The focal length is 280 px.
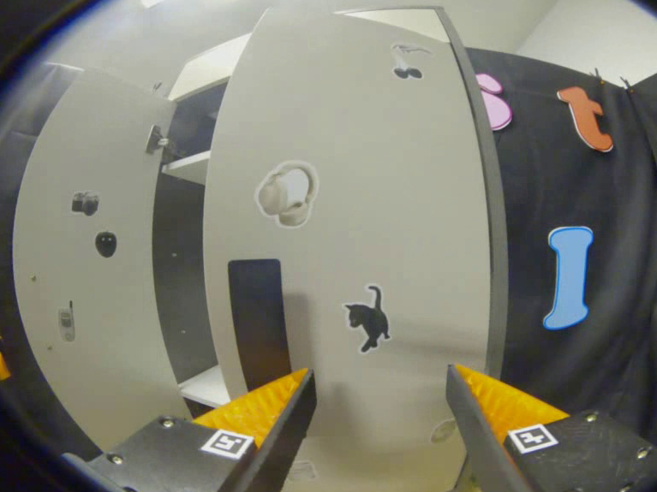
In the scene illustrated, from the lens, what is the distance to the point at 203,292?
51.1 cm

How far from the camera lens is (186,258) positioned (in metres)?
0.471

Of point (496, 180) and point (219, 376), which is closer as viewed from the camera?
point (496, 180)

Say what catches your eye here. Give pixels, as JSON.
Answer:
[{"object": "dark handle", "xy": [259, 321]}]

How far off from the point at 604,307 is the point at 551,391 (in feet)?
1.087

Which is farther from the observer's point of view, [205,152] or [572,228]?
[572,228]

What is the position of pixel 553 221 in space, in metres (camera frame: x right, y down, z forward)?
(0.550, -0.079, 0.508)

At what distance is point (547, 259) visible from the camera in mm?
516

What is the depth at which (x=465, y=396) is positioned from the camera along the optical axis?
9.5 cm

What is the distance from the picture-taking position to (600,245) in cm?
46.1

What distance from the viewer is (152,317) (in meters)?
0.362

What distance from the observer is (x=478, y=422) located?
2.86 inches

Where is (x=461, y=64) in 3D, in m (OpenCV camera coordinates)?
(0.151, -0.266, 0.244)

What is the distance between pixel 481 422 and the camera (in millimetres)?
70

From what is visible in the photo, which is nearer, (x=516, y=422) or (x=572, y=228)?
(x=516, y=422)

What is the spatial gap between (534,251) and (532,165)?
25.0 cm

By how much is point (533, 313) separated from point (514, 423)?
65.4cm

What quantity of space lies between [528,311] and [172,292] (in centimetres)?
79.0
